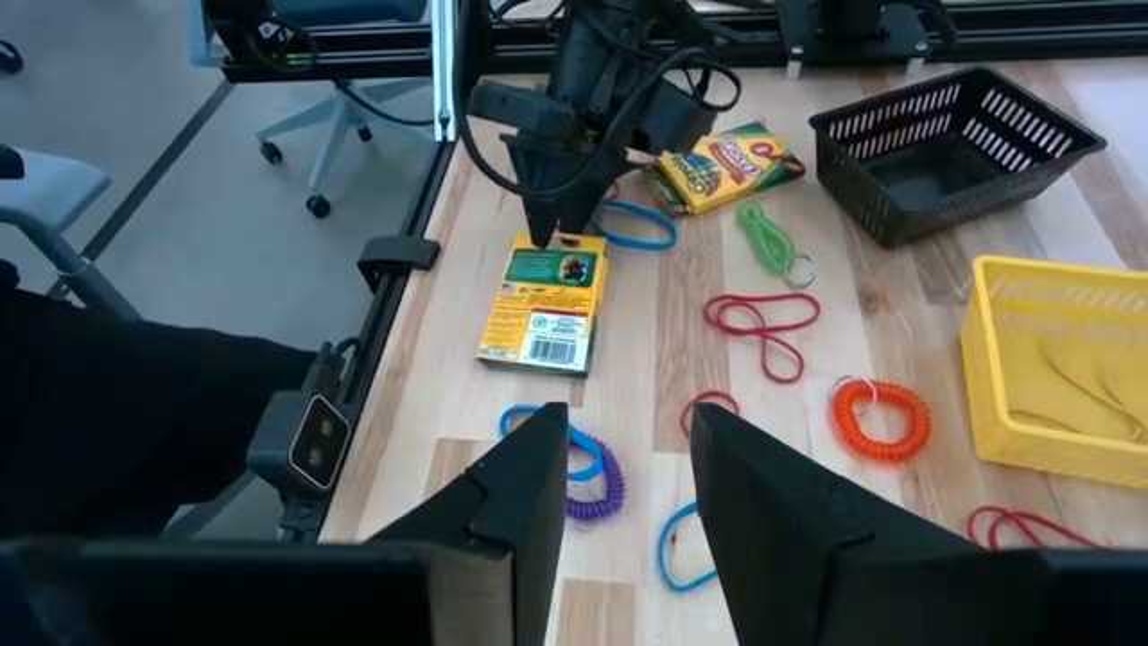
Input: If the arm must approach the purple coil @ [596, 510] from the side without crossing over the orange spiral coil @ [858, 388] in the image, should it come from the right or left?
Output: left
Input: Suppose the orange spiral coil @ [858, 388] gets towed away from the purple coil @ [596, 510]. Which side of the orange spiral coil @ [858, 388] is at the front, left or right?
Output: right
